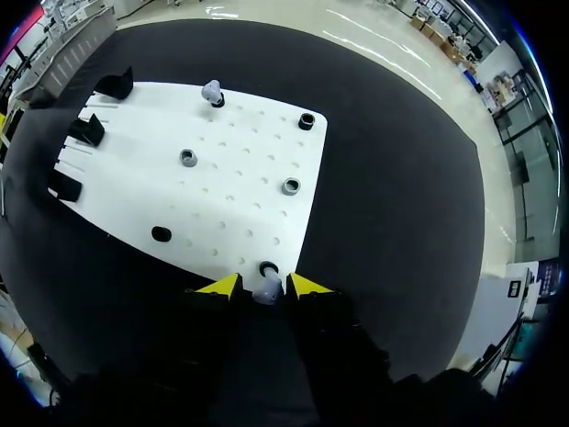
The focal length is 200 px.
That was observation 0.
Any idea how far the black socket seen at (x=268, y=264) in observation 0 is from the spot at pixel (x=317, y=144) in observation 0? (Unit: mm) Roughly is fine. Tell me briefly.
Approximately 104 millimeters.
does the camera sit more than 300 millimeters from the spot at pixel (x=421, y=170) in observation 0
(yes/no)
No
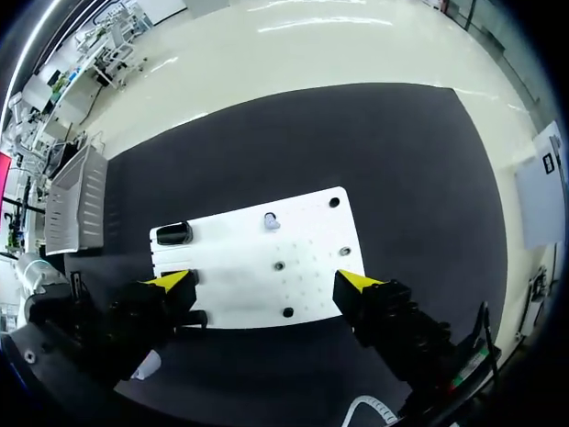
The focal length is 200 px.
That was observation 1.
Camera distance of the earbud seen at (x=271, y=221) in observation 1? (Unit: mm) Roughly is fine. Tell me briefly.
Maybe 206 millimeters.
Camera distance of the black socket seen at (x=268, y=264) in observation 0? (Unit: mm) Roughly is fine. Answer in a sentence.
That's 129 millimeters.
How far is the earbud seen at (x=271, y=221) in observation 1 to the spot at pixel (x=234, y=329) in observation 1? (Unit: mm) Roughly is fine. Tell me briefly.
Roughly 157 millimeters.
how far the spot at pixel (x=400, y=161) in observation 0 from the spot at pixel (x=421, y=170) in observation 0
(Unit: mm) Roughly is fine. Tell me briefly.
Approximately 38 millimeters.
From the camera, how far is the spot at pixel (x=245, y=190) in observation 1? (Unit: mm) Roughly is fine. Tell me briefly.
256 millimeters.
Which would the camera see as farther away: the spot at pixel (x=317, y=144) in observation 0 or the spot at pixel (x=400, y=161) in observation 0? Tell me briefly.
The spot at pixel (x=400, y=161) in observation 0, by depth.
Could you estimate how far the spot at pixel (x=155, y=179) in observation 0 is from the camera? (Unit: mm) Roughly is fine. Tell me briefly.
127 millimeters.
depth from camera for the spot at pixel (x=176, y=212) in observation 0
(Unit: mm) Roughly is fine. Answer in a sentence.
I'd say 128 millimeters.
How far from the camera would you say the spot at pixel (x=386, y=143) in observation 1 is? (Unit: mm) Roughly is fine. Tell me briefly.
Depth: 246 millimeters.
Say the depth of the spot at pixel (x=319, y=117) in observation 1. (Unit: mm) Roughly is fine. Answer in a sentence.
It's 265 millimeters away.
